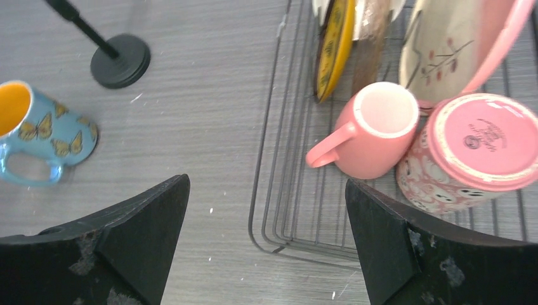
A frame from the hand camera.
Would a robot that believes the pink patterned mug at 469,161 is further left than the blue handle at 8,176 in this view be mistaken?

yes

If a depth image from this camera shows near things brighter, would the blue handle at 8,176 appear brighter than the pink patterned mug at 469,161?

no

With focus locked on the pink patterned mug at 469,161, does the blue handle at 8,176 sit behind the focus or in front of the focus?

behind the focus

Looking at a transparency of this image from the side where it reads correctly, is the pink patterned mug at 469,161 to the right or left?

right

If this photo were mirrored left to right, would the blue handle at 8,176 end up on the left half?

no

